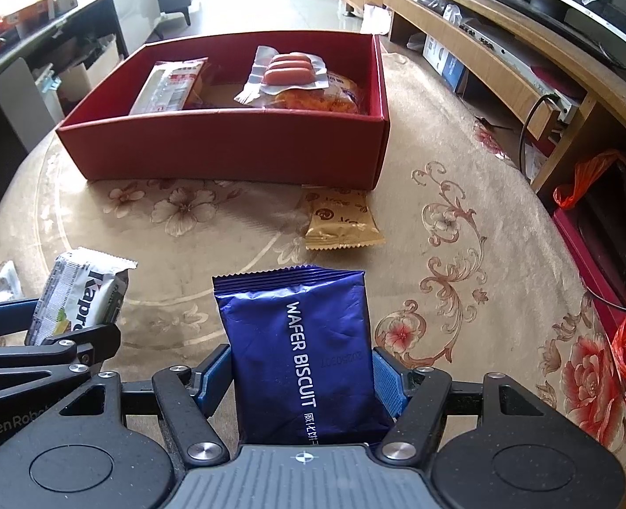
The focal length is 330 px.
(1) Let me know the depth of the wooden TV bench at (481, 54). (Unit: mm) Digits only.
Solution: 417
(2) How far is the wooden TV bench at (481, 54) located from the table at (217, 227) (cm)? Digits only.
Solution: 50.2
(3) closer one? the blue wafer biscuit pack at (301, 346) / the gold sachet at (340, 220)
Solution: blue wafer biscuit pack
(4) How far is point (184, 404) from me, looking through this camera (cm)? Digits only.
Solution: 7.1
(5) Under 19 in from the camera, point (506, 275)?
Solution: yes
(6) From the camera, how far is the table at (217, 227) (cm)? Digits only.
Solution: 23.5
